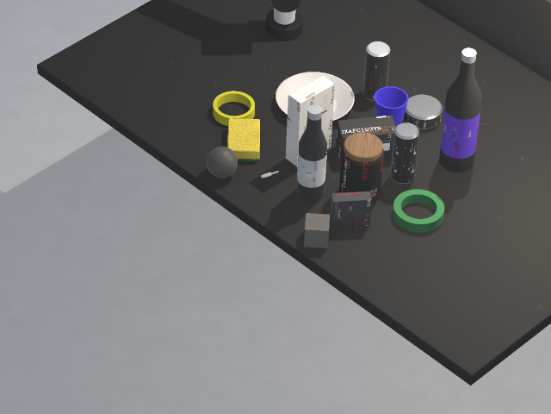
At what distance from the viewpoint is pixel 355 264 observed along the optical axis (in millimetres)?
4398

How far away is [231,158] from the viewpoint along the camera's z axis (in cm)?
453.9

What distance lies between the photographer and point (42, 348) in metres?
5.104

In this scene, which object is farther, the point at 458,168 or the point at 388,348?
the point at 388,348

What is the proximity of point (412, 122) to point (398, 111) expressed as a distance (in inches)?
2.85

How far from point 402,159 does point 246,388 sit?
799mm

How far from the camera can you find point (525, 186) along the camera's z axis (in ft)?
15.047

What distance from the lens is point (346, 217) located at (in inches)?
175.61

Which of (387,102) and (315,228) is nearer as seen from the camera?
(315,228)

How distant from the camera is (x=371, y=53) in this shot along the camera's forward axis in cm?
469.1

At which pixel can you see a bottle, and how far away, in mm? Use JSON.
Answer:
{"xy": [312, 158], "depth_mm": 4448}

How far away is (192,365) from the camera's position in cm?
507.8

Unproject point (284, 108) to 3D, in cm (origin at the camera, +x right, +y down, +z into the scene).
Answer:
(2.0, -21.8, 472.2)

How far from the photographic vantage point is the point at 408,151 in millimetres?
4513

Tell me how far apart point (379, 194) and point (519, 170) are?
0.326 meters

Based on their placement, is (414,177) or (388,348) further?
(388,348)

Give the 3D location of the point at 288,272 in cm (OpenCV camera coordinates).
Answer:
(3.3, 16.2, 531.6)

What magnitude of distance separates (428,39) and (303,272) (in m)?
0.721
